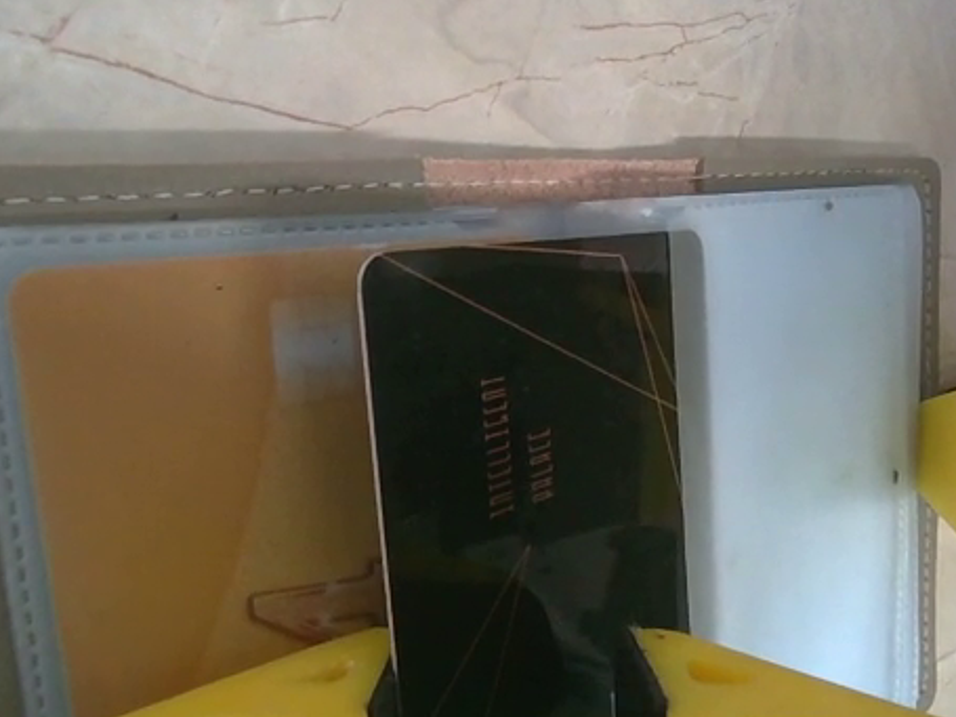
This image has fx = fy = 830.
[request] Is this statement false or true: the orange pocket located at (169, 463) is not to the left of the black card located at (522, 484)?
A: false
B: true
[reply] A
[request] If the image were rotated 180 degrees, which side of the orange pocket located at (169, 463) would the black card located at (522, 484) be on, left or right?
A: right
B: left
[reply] B
